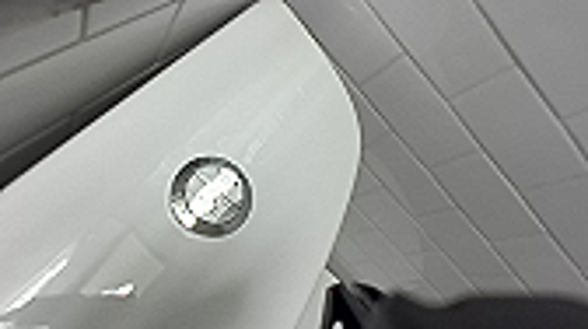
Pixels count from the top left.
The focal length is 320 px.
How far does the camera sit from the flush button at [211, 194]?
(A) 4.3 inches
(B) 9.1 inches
(B) 9.1 inches
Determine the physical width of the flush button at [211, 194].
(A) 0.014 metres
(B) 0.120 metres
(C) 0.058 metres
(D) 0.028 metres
(C) 0.058 metres
